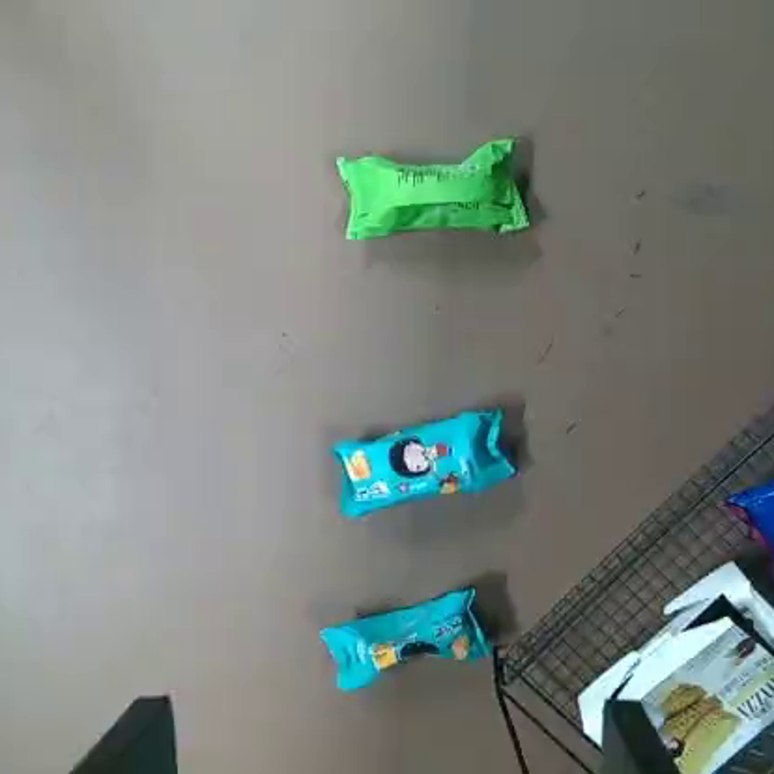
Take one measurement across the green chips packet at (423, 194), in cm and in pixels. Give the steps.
Physical size ≈ 12.0 cm
Edge pixels: (349, 204), (521, 183)
Size in the image = √((521 - 349)² + (204 - 183)²) = 173 px
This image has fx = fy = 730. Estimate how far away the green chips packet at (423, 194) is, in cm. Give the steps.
Distance from the camera = focal length · physical size / size in the image = 730 · 12.0 / 173 = 50.6 cm
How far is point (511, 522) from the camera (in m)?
0.548
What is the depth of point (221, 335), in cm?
53.9
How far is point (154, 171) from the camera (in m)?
0.523
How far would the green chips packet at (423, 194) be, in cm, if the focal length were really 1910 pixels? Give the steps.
Distance from the camera = focal length · physical size / size in the image = 1910 · 12.0 / 173 = 132.5 cm
